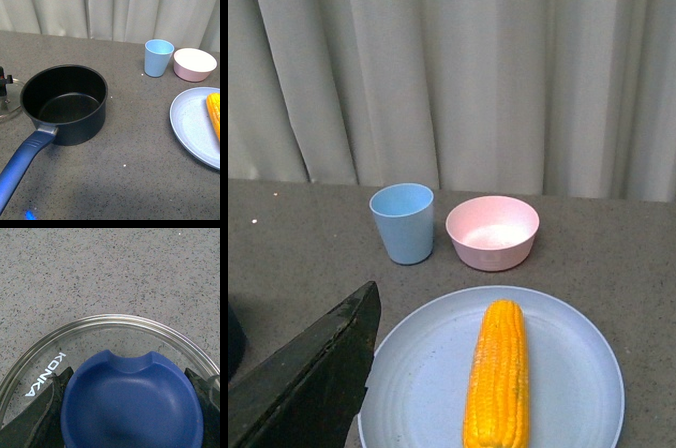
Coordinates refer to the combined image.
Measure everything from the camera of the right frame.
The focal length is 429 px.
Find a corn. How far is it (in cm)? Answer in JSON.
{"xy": [498, 373], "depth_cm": 34.7}
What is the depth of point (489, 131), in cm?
64.5
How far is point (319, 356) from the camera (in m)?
0.073
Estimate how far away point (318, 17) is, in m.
0.587
